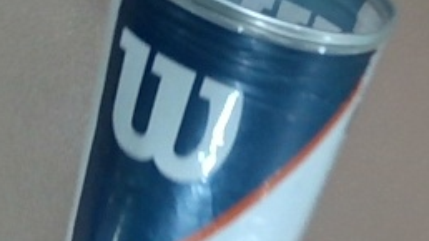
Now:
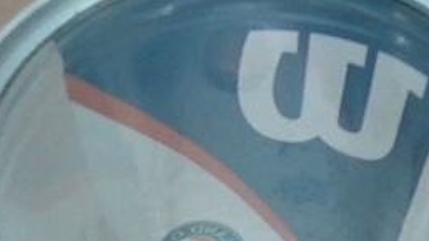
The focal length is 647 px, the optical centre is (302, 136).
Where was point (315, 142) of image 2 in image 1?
out of view
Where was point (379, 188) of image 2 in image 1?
out of view
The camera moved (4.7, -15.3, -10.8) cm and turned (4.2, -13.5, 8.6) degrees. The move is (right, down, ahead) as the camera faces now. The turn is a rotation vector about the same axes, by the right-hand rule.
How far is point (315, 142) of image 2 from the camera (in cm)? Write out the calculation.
Same point in image 1: out of view, so can't triangulate
Depth ≈ 15.6 cm
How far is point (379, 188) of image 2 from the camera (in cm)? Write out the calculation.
Same point in image 1: out of view, so can't triangulate
Depth ≈ 15.9 cm
